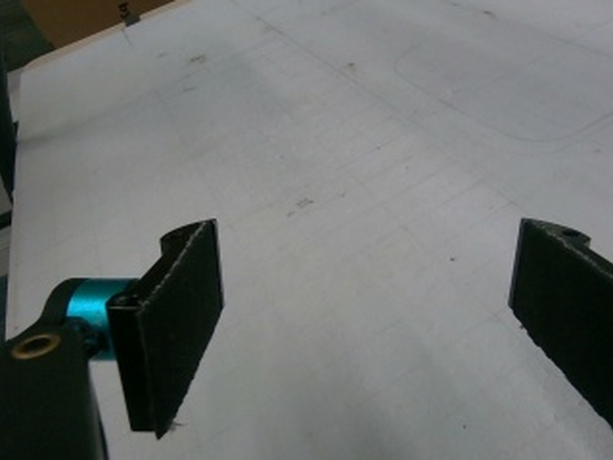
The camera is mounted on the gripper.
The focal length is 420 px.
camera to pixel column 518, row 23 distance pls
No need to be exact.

Estimated at 30 centimeters.

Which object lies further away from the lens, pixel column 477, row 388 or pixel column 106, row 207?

Pixel column 106, row 207 lies farther out.

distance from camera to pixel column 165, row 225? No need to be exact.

Maybe 24 centimeters.

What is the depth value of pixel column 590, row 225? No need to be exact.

Somewhere near 17 centimeters.

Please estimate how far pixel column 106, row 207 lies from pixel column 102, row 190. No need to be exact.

About 2 centimeters.

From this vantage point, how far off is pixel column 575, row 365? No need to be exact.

It's about 8 centimeters away.

